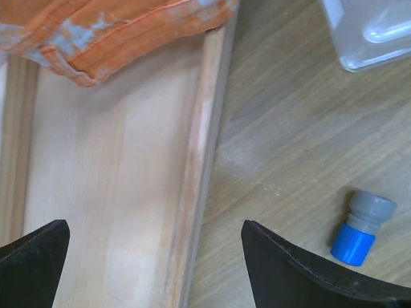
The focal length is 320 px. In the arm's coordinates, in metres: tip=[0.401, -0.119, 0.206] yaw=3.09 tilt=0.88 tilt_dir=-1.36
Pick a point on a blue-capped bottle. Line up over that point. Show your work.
Blue-capped bottle: at (363, 227)
Going straight down, the gripper lands at: (215, 200)
Gap right in the picture ≈ 0.131 m
Gap up in the picture ≈ -0.018 m
Picture right, in the arm's axes = (cos(yaw), sin(yaw)) = (cos(3.09), sin(3.09)) = (-0.999, 0.052)
Picture up, in the arm's axes = (-sin(yaw), cos(yaw)) = (-0.052, -0.999)
Move = gap right × picture right + gap up × picture up = 0.131 × (-0.999, 0.052) + (-0.018) × (-0.052, -0.999) = (-0.130, 0.025) m
Goal = tip + move = (0.401, -0.119) + (-0.130, 0.025) = (0.271, -0.094) m
Distance to move = √((-0.130)² + 0.025²) = 0.132 m
Lined up to begin with (within 0.02 m)? 0.132 ≥ 0.02, so no
